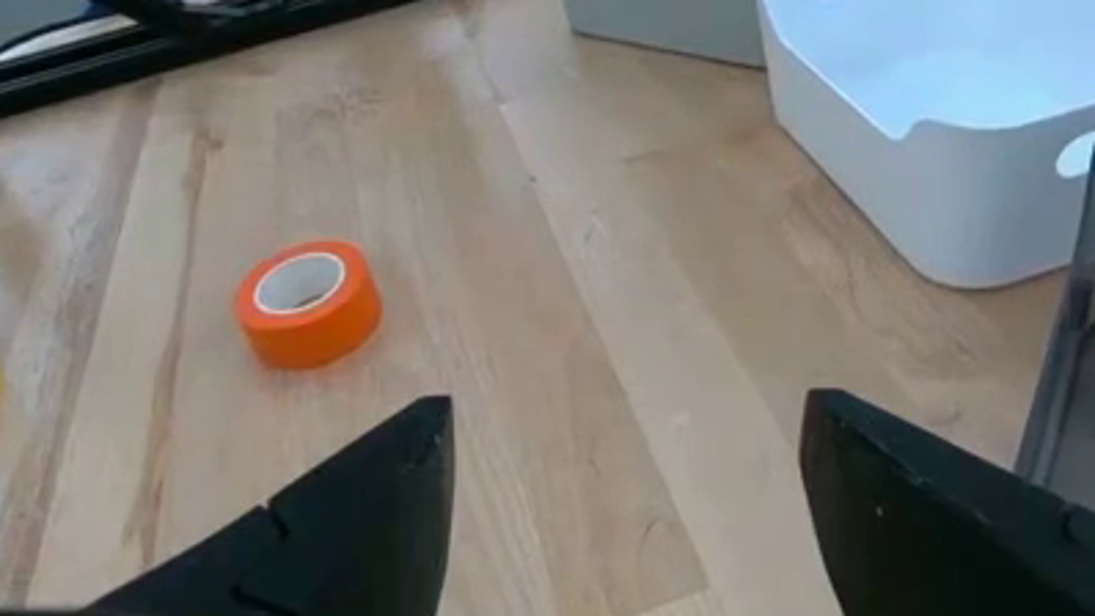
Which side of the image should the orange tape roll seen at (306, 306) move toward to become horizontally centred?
right

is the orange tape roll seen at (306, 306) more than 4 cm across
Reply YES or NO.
YES

